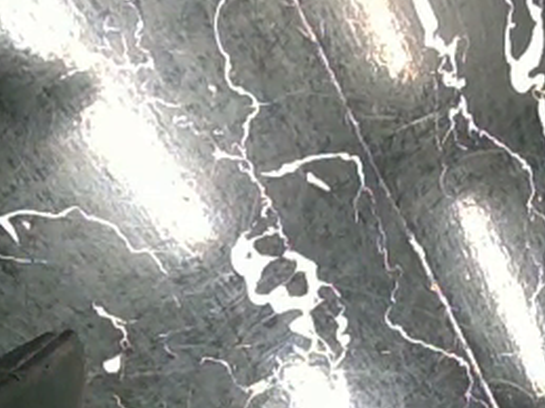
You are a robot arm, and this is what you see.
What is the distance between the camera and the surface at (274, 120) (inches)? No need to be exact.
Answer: About 11in.
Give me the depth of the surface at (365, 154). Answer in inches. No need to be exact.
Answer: About 11in.
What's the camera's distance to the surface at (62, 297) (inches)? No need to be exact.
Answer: About 10in.
